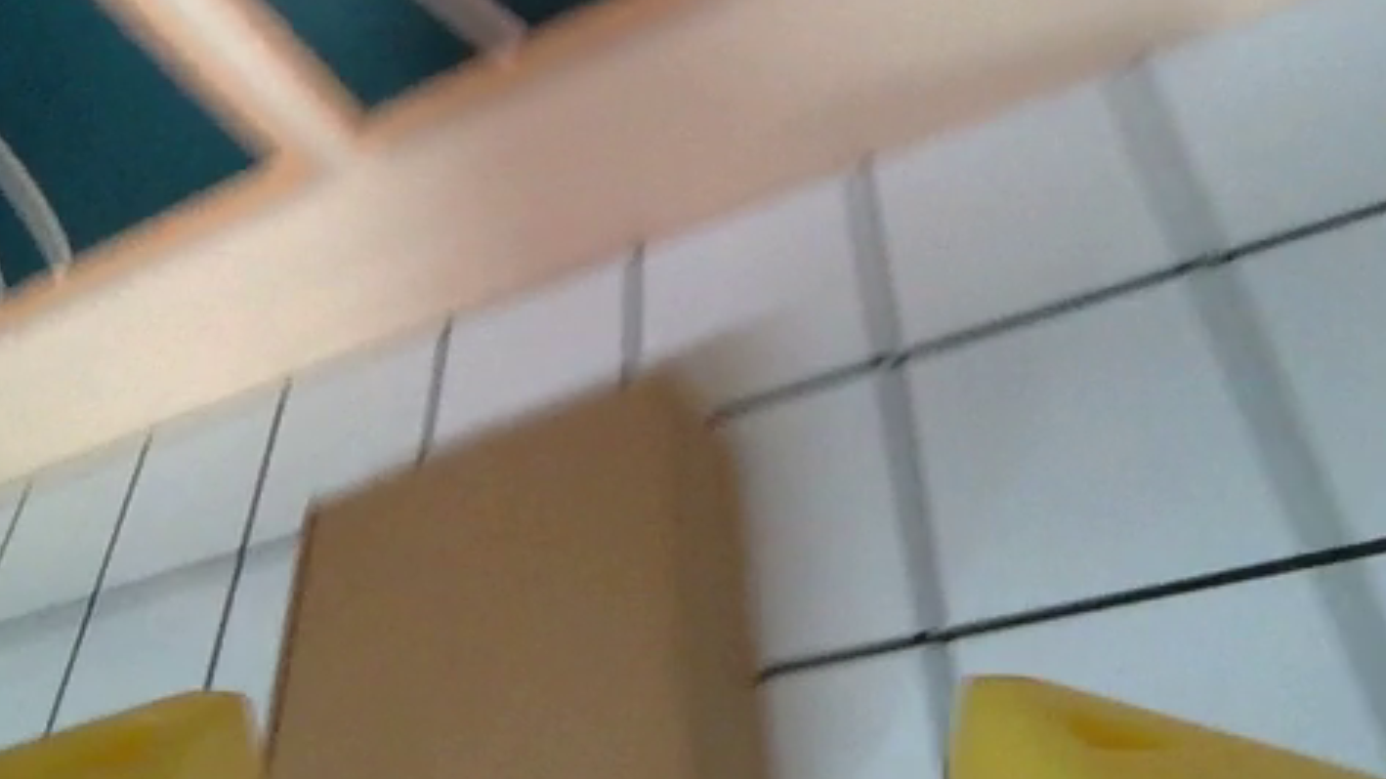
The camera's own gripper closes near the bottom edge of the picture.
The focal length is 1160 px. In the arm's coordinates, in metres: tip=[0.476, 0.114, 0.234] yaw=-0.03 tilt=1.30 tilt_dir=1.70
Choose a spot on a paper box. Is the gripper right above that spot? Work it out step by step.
Paper box: at (502, 695)
Spot straight below the gripper: below the picture
Error right in the picture ≈ -0.131 m
Error up in the picture ≈ 0.116 m
Picture right, in the arm's axes = (cos(yaw), sin(yaw)) = (cos(-0.03), sin(-0.03)) = (1.000, -0.030)
Picture up, in the arm's axes = (-sin(yaw), cos(yaw)) = (0.030, 1.000)
Move = error right × picture right + error up × picture up = -0.131 × (1.000, -0.030) + 0.116 × (0.030, 1.000) = (-0.128, 0.120) m
Target = tip + move = (0.476, 0.114) + (-0.128, 0.120) = (0.348, 0.234) m
Distance to move = √((-0.128)² + 0.120²) = 0.175 m
Lined up (within 0.02 m)? 0.175 ≥ 0.02, so no
